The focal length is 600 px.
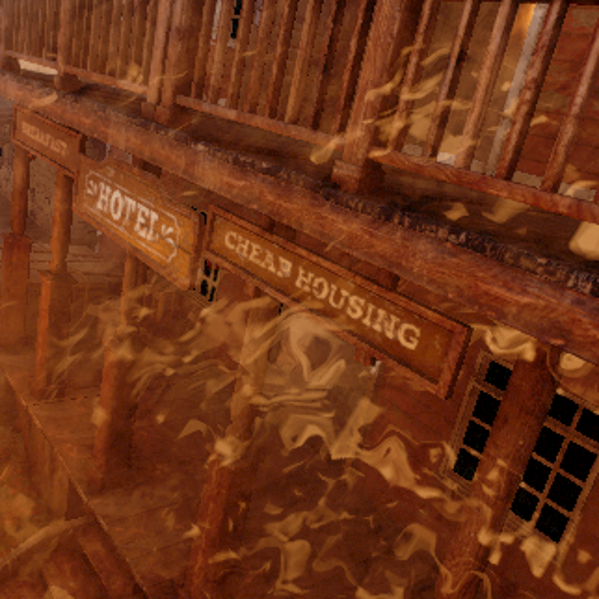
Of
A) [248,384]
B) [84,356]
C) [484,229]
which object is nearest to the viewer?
[484,229]

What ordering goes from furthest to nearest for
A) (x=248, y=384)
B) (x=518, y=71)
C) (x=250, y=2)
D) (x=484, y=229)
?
(x=518, y=71) → (x=248, y=384) → (x=250, y=2) → (x=484, y=229)

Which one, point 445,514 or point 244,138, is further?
point 445,514

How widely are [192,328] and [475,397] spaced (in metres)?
4.97

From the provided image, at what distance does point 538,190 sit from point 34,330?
906 centimetres

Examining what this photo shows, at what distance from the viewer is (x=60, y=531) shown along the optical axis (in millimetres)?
5731

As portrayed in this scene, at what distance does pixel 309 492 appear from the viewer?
700 cm

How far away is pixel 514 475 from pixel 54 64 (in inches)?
215

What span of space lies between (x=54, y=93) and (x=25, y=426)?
4.66 metres

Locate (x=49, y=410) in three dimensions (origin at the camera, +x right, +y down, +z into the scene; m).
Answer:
(-3.15, 1.41, 7.50)

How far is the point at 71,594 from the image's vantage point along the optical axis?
5366 millimetres

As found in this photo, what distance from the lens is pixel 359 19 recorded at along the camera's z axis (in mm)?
2851

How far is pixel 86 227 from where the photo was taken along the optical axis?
14139mm

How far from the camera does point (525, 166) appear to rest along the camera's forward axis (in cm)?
553

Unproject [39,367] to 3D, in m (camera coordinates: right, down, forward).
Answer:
(-3.30, 0.88, 7.59)

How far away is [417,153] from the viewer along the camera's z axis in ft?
21.1

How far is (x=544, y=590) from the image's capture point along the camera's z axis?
18.1 ft

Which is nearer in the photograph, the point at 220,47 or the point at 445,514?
the point at 220,47

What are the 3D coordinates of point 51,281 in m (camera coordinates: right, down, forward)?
(-2.98, -0.20, 7.17)

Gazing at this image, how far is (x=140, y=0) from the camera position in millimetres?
4495

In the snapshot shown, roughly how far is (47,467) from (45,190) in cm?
963

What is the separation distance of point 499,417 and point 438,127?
1363 millimetres

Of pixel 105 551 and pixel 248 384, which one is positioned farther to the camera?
pixel 105 551
